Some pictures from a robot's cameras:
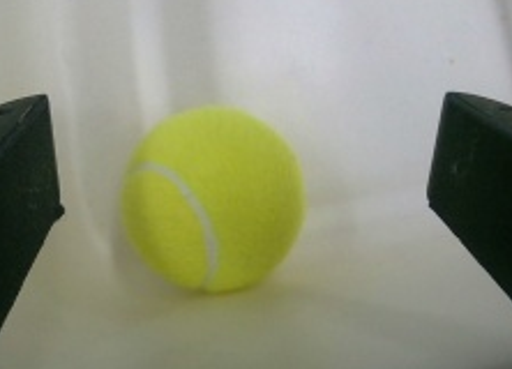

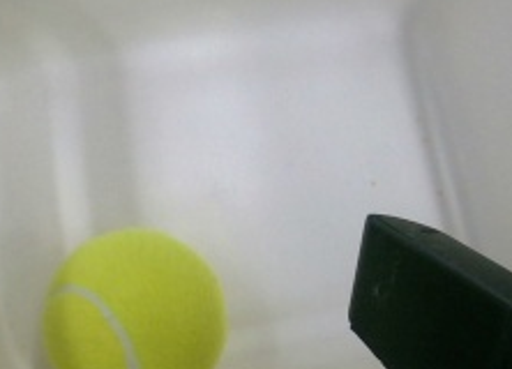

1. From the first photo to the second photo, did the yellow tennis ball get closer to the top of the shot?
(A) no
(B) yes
(A) no
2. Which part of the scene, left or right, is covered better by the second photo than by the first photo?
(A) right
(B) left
(A) right
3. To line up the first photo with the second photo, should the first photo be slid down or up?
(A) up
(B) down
(B) down
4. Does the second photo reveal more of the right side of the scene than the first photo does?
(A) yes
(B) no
(A) yes
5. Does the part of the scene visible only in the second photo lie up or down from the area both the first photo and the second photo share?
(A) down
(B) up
(B) up
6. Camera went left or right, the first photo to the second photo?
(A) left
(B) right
(B) right
